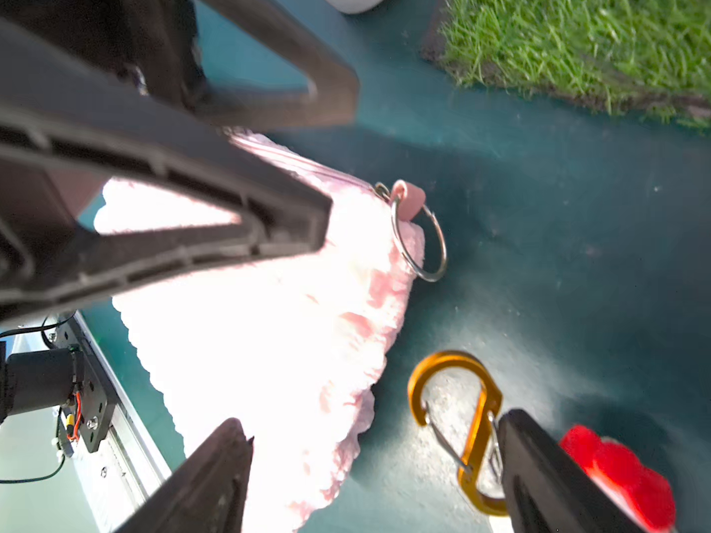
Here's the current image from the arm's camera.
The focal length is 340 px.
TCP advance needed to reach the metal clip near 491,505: 2.3 centimetres.
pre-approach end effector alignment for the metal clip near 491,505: 5.5 centimetres right; 7.1 centimetres down.
